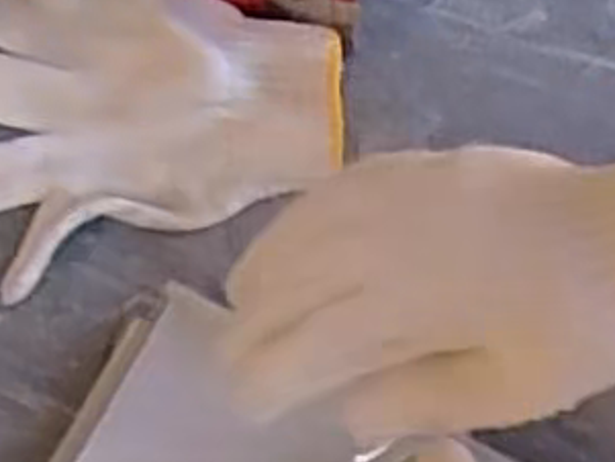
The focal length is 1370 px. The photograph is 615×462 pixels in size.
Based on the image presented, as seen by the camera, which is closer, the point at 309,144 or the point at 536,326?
the point at 536,326

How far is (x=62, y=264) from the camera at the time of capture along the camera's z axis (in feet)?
1.843

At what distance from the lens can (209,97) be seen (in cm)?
55.4

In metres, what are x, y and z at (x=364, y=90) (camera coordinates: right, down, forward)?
(0.024, -0.059, 0.578)

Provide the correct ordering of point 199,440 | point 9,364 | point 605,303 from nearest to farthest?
point 605,303, point 199,440, point 9,364

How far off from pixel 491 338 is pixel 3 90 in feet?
0.841

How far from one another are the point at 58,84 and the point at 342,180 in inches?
6.77

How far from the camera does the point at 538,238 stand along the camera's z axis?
416 mm

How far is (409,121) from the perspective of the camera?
580 mm

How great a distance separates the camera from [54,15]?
1.878ft

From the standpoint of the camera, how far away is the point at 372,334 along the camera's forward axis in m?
0.423

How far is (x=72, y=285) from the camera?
559 mm

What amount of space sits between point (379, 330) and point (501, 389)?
42mm

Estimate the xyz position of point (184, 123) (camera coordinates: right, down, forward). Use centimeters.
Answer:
(-5.0, -4.4, 55.7)

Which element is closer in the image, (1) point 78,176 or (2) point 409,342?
(2) point 409,342

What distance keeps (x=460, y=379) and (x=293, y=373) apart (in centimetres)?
5.2

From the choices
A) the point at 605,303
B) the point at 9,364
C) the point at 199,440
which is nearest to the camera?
the point at 605,303

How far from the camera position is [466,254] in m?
0.420

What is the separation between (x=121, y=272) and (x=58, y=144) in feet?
0.196

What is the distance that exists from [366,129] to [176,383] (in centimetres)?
14.6

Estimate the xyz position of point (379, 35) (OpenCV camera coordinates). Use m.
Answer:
(0.031, -0.084, 0.589)

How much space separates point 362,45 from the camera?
23.06 inches
